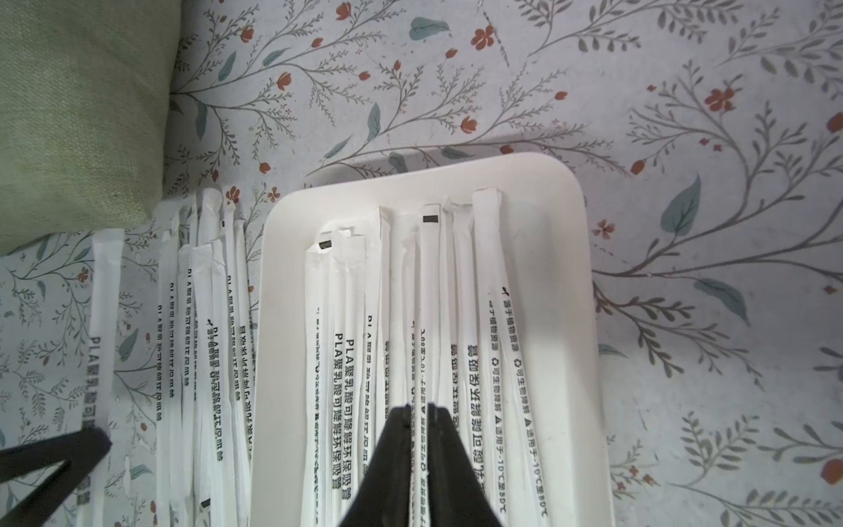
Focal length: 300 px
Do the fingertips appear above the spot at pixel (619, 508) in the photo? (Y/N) Y
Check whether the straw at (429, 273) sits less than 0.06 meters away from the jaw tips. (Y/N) N
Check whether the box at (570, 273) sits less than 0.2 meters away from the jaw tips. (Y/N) Y
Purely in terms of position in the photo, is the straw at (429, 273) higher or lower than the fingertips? higher
